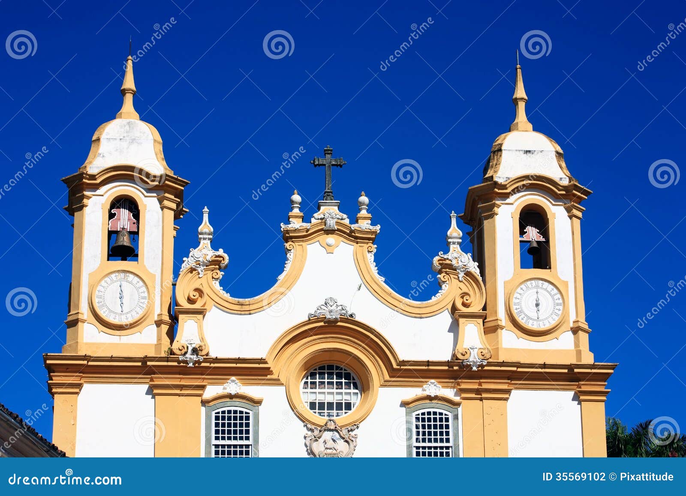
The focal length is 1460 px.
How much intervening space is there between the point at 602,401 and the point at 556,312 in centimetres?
265

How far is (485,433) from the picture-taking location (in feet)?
118

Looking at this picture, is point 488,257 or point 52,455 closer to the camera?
point 52,455

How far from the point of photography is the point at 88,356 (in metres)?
35.8

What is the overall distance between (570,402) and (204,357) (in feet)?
30.4

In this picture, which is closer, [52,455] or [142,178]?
[52,455]

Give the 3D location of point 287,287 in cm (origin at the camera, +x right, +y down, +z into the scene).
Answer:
(-141, 101, 3697)

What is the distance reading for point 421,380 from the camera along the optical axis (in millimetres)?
36406

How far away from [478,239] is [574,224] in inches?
104

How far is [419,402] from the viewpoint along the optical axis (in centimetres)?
3622

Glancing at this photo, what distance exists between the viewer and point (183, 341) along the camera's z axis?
119ft

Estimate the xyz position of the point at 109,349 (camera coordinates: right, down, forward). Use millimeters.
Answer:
(-5858, 2534, 36500)

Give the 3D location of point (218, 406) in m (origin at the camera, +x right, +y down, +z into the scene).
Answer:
(-3.06, 3.90, 35.78)

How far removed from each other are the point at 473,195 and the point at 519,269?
241cm

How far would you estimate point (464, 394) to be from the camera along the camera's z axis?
3644 cm

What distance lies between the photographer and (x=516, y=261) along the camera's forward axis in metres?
38.2

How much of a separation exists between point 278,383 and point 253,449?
1.79 meters

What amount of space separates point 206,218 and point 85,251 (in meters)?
3.23

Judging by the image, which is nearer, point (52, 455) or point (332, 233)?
point (52, 455)

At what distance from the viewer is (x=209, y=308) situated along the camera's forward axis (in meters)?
36.7

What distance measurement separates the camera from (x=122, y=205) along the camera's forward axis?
38.3m
